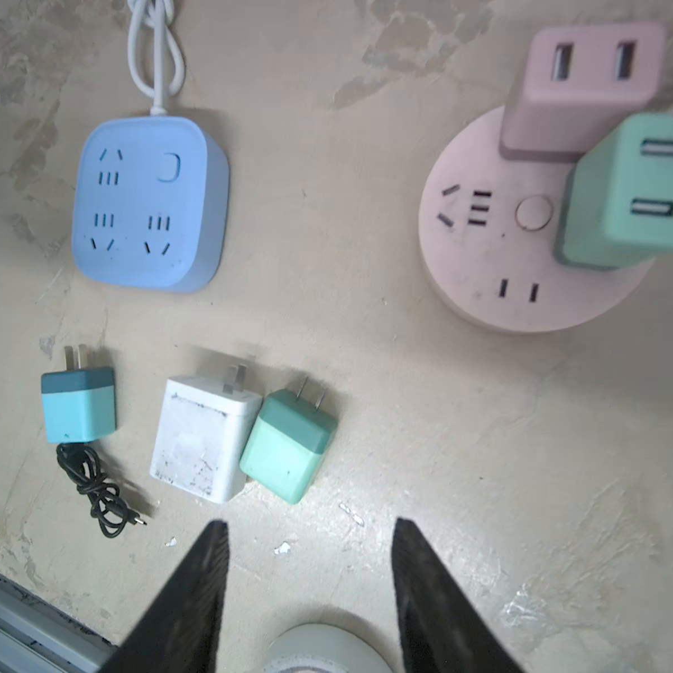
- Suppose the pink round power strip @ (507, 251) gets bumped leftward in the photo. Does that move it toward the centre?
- yes
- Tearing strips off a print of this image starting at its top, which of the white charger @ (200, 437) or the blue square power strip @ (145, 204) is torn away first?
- the blue square power strip
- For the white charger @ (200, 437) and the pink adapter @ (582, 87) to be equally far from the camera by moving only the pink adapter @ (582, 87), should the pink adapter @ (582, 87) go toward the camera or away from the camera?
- away from the camera
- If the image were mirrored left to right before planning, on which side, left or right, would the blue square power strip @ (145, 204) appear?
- right
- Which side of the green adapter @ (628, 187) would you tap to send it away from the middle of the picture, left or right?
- left
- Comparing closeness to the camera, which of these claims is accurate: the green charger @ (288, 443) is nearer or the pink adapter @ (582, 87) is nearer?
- the pink adapter is nearer
